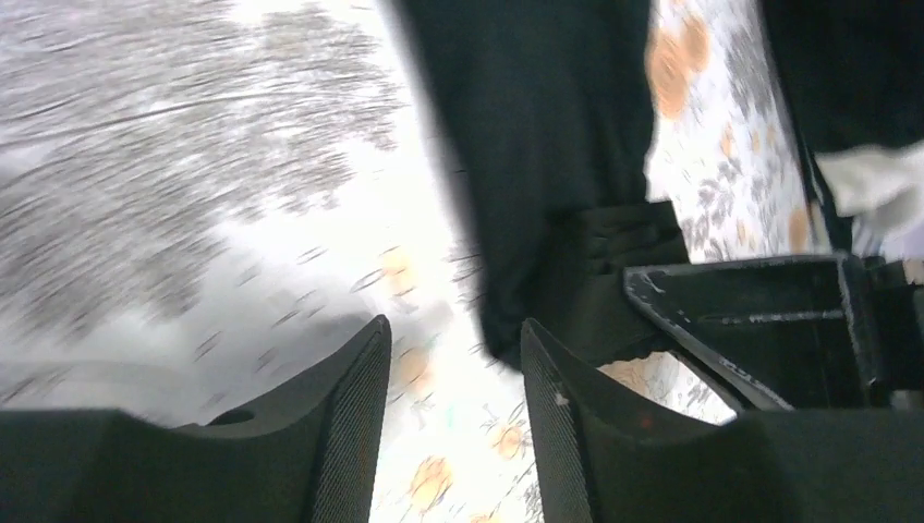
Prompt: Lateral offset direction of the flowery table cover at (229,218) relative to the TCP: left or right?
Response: left

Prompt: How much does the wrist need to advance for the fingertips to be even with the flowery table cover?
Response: 0.009 m

